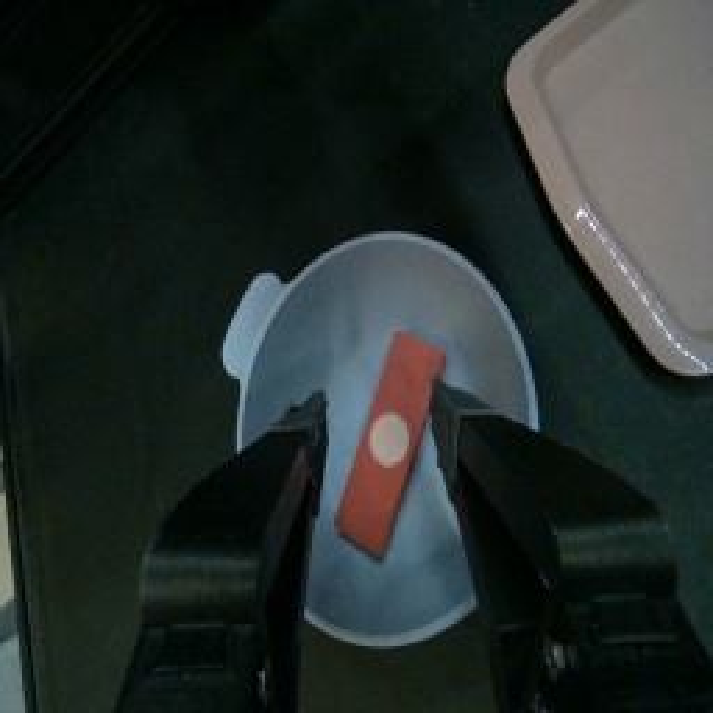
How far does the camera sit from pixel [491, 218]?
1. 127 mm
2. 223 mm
2
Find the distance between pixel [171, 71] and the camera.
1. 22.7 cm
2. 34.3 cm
2
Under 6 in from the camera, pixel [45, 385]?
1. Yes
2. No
2
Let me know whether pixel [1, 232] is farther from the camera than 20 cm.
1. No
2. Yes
2
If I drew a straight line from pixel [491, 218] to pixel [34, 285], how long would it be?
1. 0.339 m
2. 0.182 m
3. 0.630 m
1
